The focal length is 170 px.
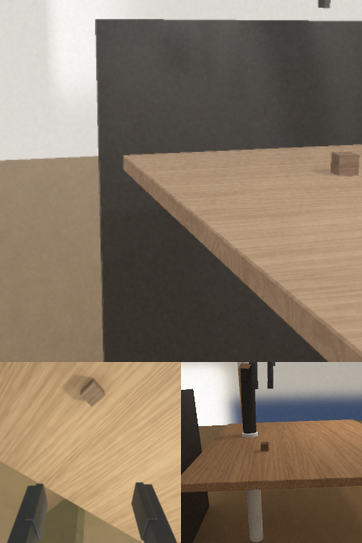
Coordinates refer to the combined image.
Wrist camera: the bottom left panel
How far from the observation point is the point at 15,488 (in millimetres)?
1569

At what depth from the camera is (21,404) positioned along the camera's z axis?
1.190 ft

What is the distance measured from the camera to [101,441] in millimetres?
419

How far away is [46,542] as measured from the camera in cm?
144.8

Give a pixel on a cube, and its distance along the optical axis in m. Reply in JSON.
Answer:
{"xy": [92, 392], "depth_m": 0.315}

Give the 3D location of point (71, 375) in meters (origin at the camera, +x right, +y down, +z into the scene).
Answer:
(-0.037, -0.152, 0.328)

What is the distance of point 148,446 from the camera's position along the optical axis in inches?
16.76

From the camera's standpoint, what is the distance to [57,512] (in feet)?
5.217

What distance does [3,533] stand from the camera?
6.750 ft

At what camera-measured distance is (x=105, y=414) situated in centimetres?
37.6

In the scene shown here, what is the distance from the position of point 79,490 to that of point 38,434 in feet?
0.720

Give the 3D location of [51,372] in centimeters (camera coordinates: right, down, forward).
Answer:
(-7.6, -15.7, 32.4)

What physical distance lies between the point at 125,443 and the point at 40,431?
209 mm
